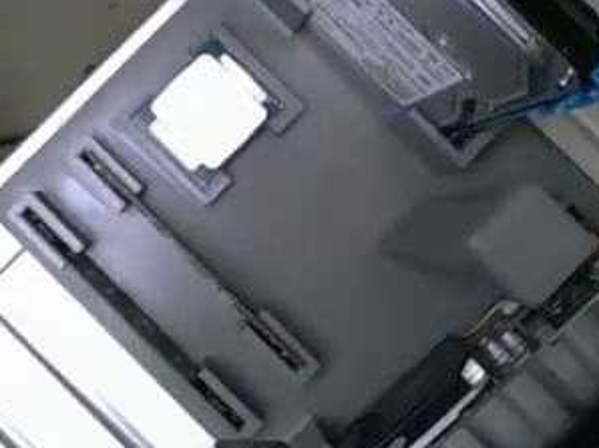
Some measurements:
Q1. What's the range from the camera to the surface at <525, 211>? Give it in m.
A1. about 0.246 metres

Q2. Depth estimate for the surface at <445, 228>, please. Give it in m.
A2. about 0.302 metres

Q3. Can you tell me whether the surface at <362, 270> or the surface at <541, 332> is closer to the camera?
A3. the surface at <541, 332>

